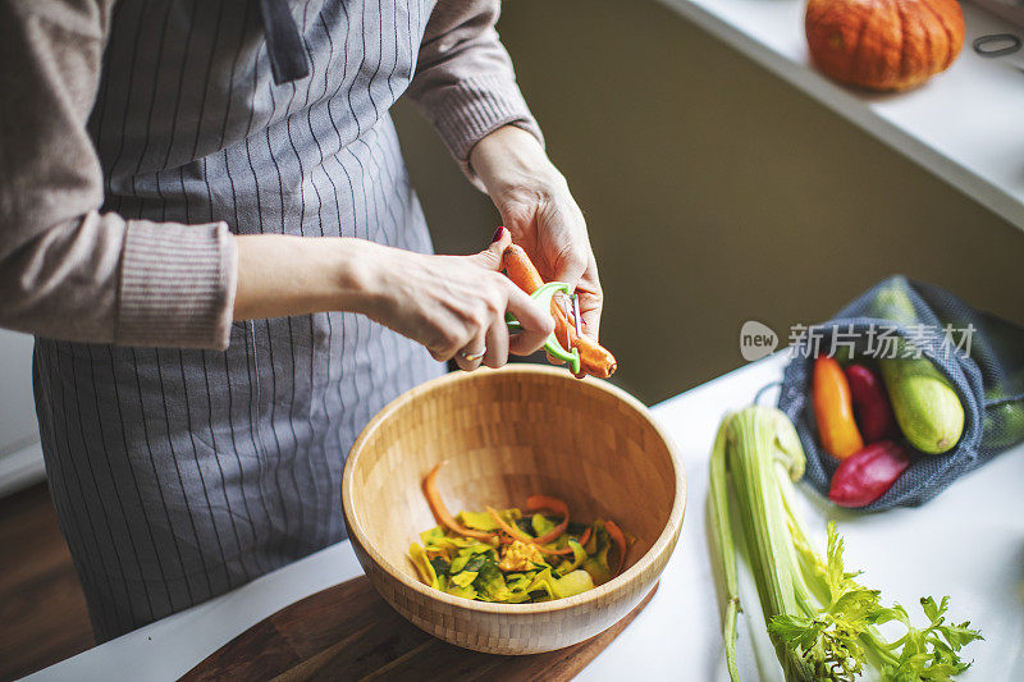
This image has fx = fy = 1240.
- Find the true width of the wooden salad bowl.
- From the image, the width of the wooden salad bowl is estimated at 30.3 cm.
- what is distance of the carrot at (x=562, y=324) to the camera
- The range from the camera to the carrot at (x=562, y=324) is 103.7 cm.
- In this image, is the vegetable peeler narrower than 7.6 cm?
- Yes.
